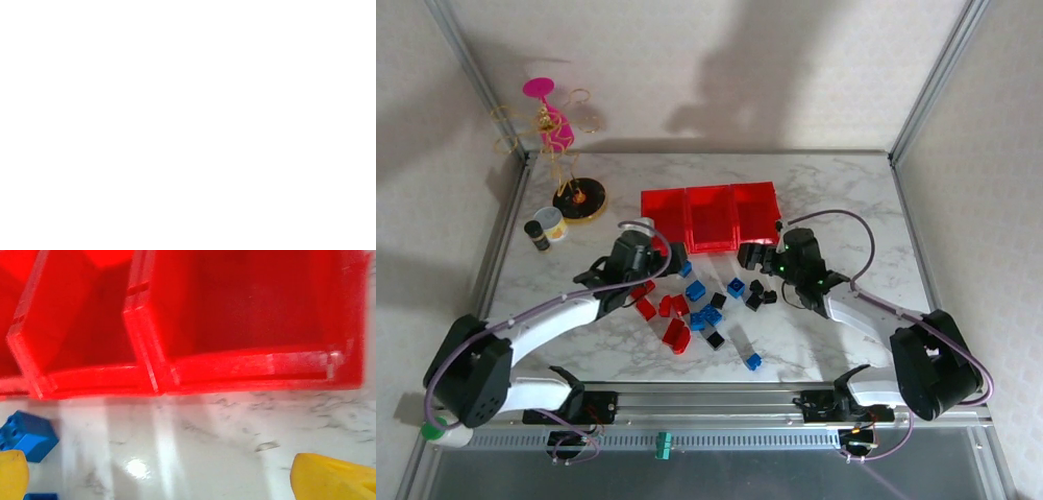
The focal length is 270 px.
what's the side-to-side gap from the fingers to the bins at 239,371
Roughly is fine.
Answer:
5 centimeters to the right.
After going 5.4 centimeters forward, am I still short of the bins at 239,371? Write 1 for yes and 0 for no.
Answer:
1
How much left-right adjustment before the fingers are lined up with the blue brick at 25,434? Roughly is fine.
Answer:
12 centimeters to the left.
